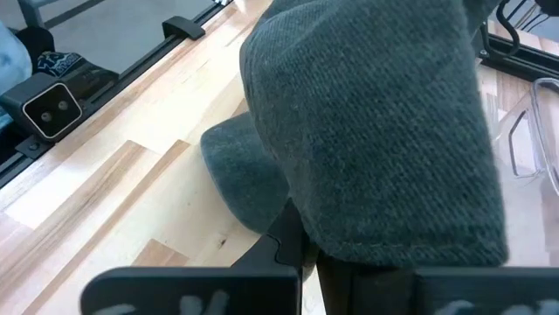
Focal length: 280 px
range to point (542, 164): 21.9 cm
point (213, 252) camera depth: 24.4 cm
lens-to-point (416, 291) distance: 3.7 cm
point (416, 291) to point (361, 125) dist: 3.7 cm
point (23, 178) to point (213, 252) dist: 18.9 cm
